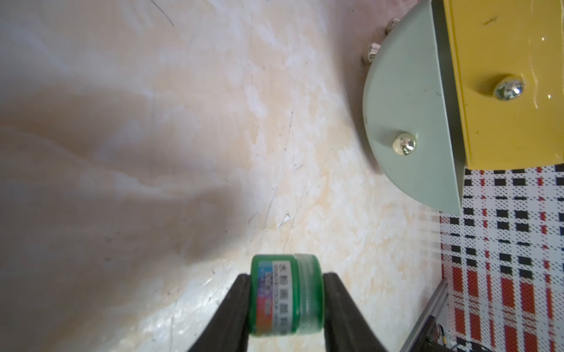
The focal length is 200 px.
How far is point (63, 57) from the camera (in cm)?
8.7
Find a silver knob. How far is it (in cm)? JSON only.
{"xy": [404, 144], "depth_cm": 20.7}
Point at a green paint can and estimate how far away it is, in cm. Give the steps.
Pixel: (286, 302)
Opposite edges: (250, 295), (324, 294)
Apparent size = sqrt((324 - 250)^2 + (295 - 294)^2) = 74 px
Real size ≈ 3.0 cm
Distance from the camera = focal length * real size / apparent size = 200 * 3.0 / 74 = 8.1 cm
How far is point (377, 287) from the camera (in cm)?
28.8
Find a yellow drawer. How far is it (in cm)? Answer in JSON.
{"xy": [506, 35], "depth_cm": 18.5}
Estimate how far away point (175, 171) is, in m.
0.114
